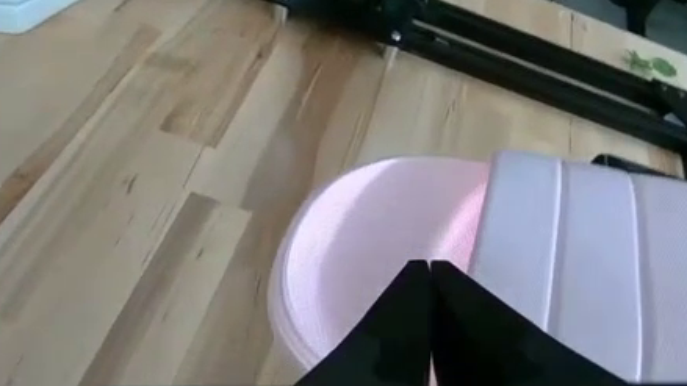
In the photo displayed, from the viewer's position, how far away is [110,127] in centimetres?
37.4

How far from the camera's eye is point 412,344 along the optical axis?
0.221 ft

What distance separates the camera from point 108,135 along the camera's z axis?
0.370 meters

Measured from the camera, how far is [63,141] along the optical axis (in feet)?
1.182

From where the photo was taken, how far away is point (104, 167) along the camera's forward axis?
0.354 meters

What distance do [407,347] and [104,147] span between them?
34.7 cm

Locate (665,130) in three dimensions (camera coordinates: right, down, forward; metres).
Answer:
(0.321, -0.063, 0.476)

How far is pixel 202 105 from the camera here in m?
0.401

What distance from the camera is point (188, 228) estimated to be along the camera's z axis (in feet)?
1.116

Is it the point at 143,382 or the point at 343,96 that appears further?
the point at 343,96

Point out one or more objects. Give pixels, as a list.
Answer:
- pink slide (550, 264)

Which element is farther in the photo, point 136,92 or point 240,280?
point 136,92

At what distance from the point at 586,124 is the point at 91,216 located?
0.429 meters

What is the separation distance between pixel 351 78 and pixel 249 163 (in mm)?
129

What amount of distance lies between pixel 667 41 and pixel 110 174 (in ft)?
8.842

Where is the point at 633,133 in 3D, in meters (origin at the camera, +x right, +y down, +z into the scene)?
(0.289, -0.059, 0.481)

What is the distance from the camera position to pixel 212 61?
1.404 feet

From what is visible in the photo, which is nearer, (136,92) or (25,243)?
(25,243)
